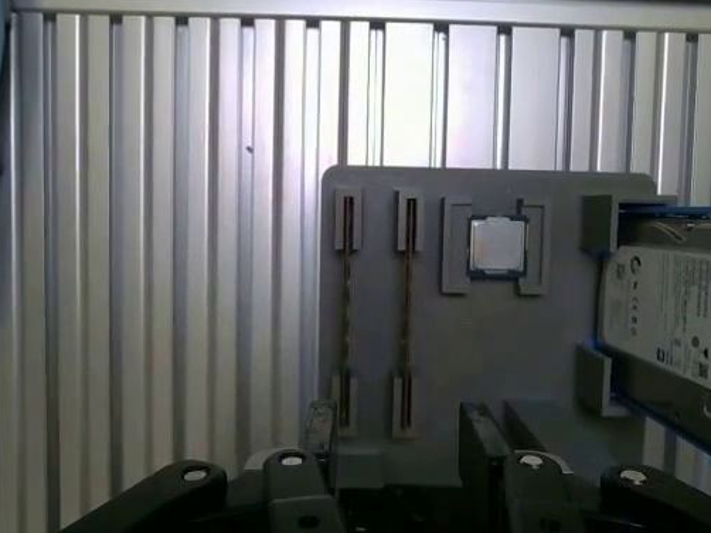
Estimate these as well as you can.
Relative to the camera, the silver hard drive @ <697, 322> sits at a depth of ten inches.
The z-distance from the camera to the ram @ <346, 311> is fourteen inches.
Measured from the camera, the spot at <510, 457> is four inches away.
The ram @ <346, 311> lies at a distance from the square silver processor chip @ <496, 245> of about four inches.
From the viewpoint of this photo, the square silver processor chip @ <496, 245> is thirteen inches away.
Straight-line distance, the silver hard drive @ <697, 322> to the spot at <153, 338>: twelve inches.
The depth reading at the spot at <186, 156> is thirteen inches.
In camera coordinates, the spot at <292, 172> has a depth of fourteen inches.
